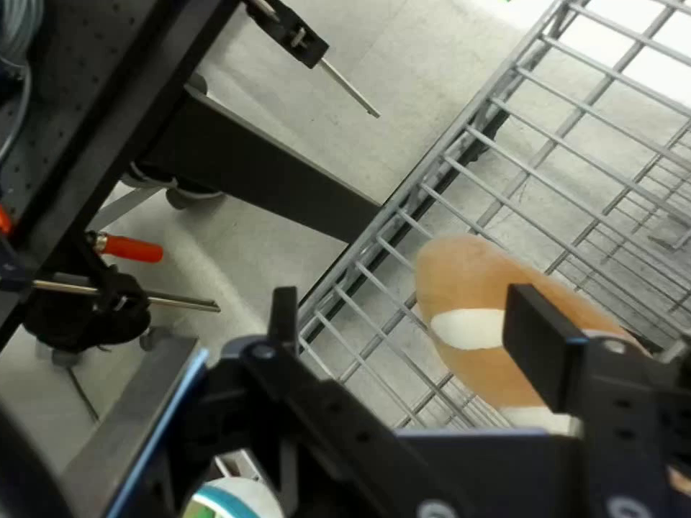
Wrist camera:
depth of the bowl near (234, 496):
294 millimetres
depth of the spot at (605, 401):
104 millimetres
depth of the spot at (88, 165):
404 millimetres
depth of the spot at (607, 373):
119 millimetres
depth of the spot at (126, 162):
403 millimetres
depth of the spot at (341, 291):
343 millimetres
